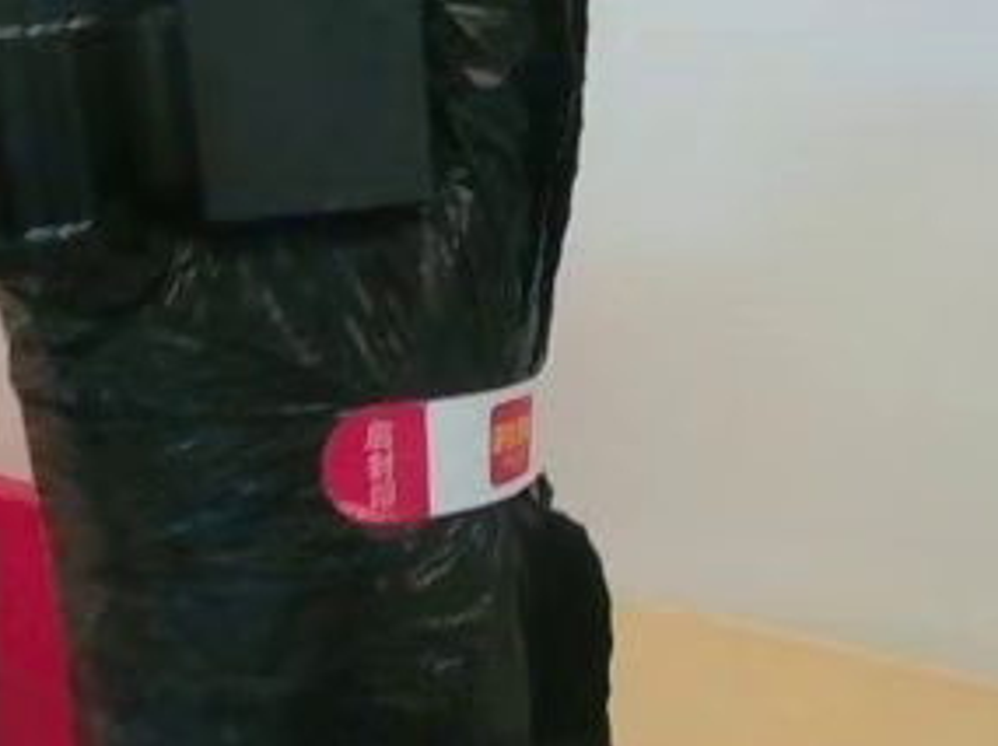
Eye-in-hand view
<question>Width across the red-and-white label at x=418, y=460, please. Give it in mm.</question>
<answer>Around 10 millimetres</answer>
<question>What's the z-distance of the garbage bag at x=316, y=695 from the camera? Give it in mm.</question>
<answer>Around 121 millimetres</answer>
<question>How much distance separates the camera from the red-and-white label at x=418, y=460? Give it in mm.</question>
<answer>Around 115 millimetres</answer>
